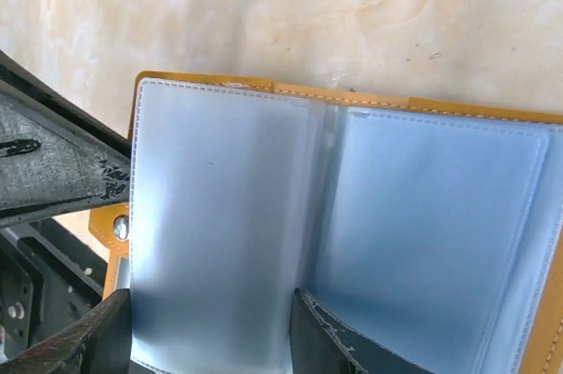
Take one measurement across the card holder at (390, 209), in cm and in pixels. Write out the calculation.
Actual size ≈ 12.3 cm
Edges: (132, 226), (548, 273)
Apparent size = sqrt((548 - 132)^2 + (273 - 226)^2) = 419 px
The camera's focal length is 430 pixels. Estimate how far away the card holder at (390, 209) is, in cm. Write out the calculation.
Distance from the camera = focal length * actual size / apparent size = 430 * 12.3 / 419 = 12.6 cm
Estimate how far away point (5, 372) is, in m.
0.08
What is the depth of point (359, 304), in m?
0.14
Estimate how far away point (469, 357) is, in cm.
13.1
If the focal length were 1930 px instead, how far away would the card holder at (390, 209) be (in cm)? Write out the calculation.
Distance from the camera = focal length * actual size / apparent size = 1930 * 12.3 / 419 = 56.7 cm
